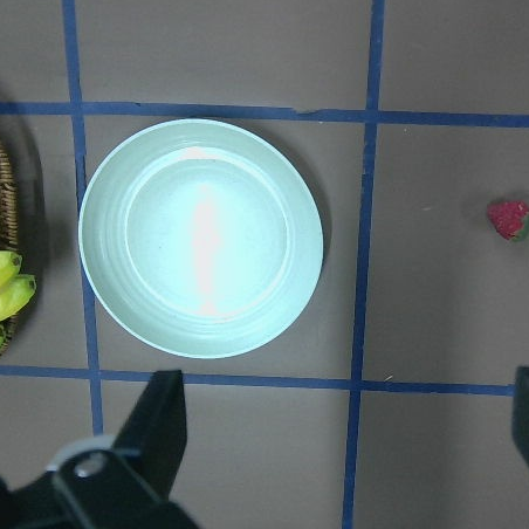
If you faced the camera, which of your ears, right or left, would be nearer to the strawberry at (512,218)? left
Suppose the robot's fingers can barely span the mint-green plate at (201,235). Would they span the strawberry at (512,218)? yes
